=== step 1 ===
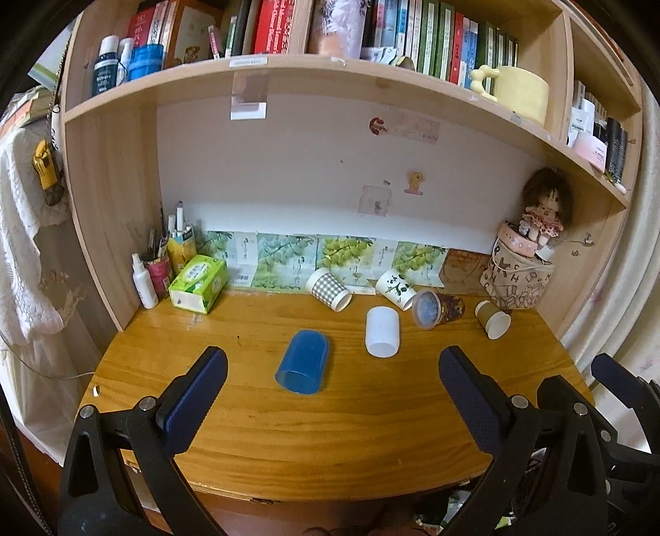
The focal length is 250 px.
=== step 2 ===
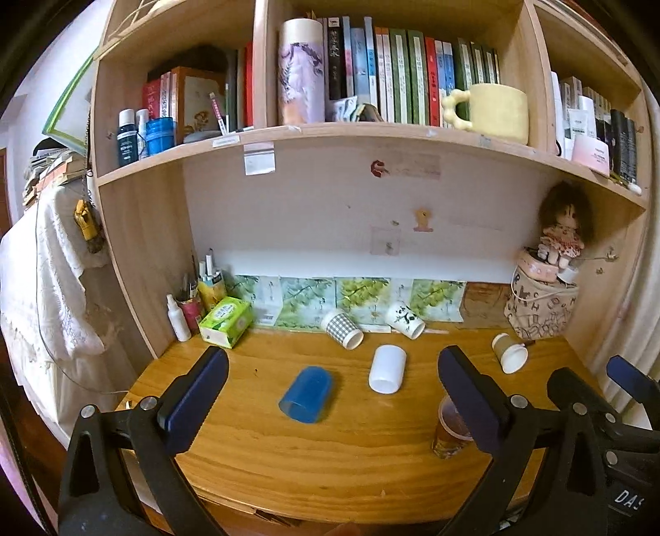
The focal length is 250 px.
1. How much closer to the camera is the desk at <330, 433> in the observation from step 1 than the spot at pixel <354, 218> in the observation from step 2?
27.3 centimeters
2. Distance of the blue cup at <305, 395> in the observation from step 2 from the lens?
38.9 centimeters
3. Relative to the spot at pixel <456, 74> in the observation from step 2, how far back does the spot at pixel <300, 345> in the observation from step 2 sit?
28.4 centimeters
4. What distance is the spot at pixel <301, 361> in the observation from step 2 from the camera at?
53.3 centimeters
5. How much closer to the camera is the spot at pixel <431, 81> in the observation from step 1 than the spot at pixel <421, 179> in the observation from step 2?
33.4 centimeters
